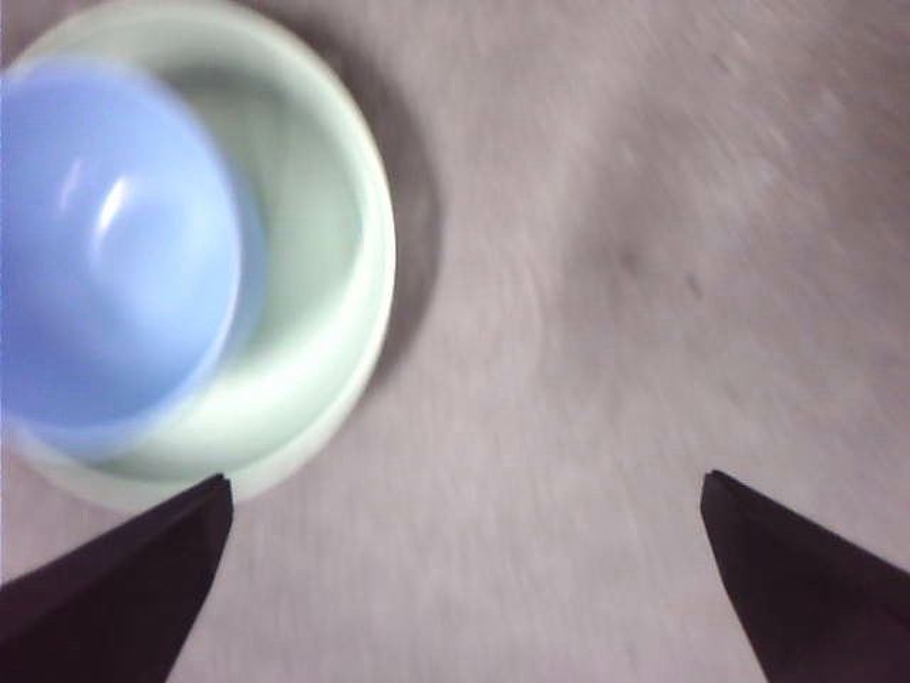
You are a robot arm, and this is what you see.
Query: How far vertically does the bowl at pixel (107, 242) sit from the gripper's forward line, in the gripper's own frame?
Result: Up: 12 millimetres.
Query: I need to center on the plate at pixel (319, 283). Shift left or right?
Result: Left.
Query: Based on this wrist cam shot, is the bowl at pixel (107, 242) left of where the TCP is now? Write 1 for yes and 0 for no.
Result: 1
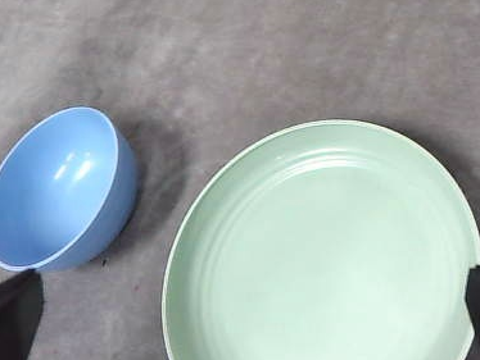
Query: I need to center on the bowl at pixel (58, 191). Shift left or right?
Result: Left.
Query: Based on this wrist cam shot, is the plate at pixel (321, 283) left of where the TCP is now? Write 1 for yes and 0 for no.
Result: 0
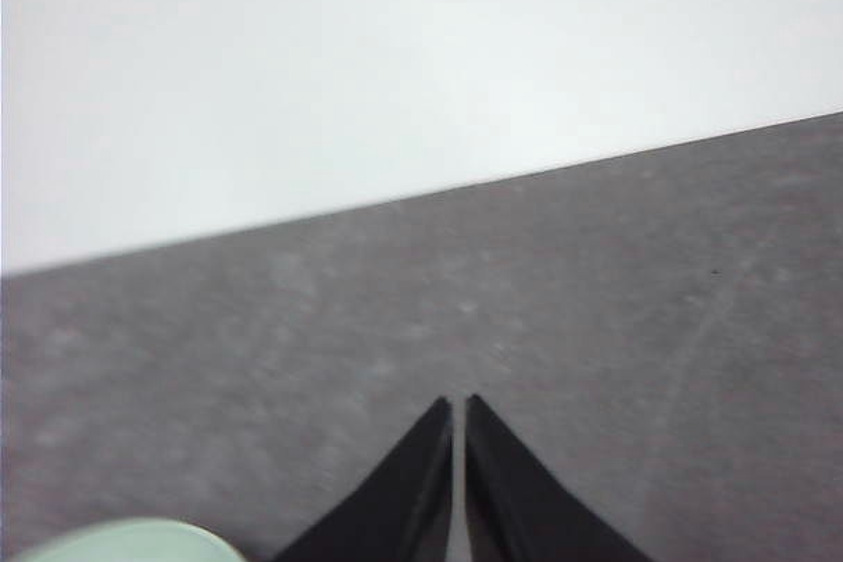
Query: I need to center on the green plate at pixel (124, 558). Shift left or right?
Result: Left.
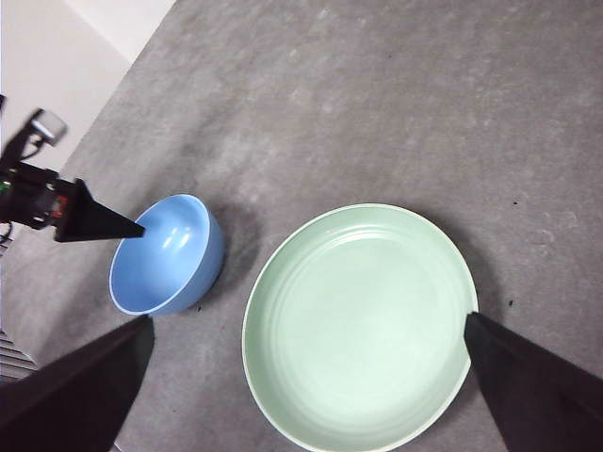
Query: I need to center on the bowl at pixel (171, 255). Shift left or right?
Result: Left.
